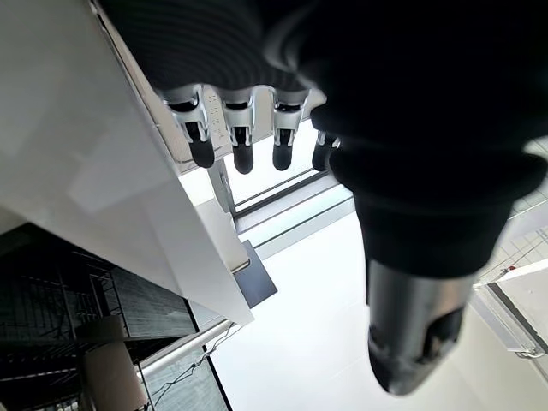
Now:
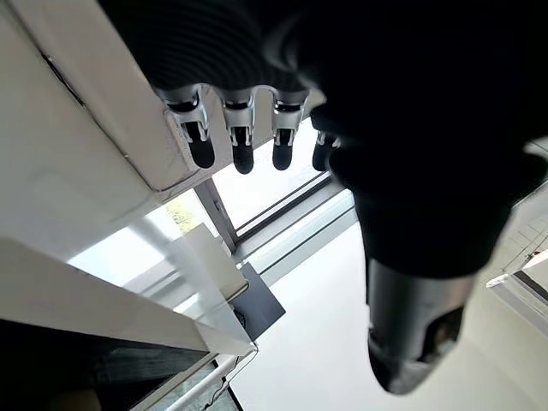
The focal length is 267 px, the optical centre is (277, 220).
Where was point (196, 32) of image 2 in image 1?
on the gripper
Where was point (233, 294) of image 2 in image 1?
[236, 267]
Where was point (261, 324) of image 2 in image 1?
[253, 299]
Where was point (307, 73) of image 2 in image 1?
on the gripper
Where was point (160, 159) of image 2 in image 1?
hidden
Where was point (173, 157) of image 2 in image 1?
hidden
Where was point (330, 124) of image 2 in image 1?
on the gripper
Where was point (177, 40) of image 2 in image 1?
on the gripper
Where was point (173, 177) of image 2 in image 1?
hidden
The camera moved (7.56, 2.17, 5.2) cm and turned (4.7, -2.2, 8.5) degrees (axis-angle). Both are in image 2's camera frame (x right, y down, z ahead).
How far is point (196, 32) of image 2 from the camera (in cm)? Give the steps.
Match in image 1: it moves with the camera, so can't triangulate
Estimated depth ≈ 6.5 cm
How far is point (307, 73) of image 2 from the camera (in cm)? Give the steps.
Match in image 1: it moves with the camera, so can't triangulate
Estimated depth ≈ 6.0 cm
